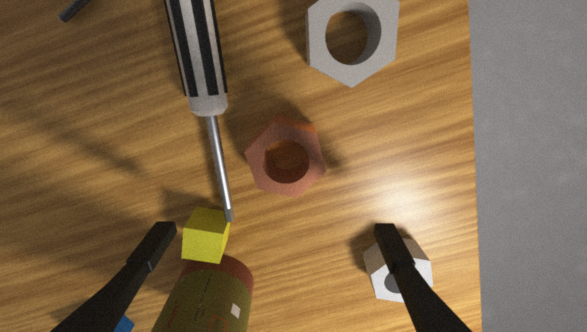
Of the two, the nut at column 285, row 177 and the screwdriver at column 202, row 75, the one nearest the camera is the screwdriver.
Looking at the block at column 205, row 235 and the point at column 540, row 28, the camera sits closer to the block at column 205, row 235.
The depth at the point at column 14, row 144 is 6 inches.
Seen from the camera, the point at column 13, row 203 lies at a depth of 6 inches.
Looking through the camera, the point at column 10, row 55 is about 5 inches away.
The depth of the point at column 380, row 77 is 5 inches.
The distance from the camera to the point at column 93, row 193 comes out to 6 inches.
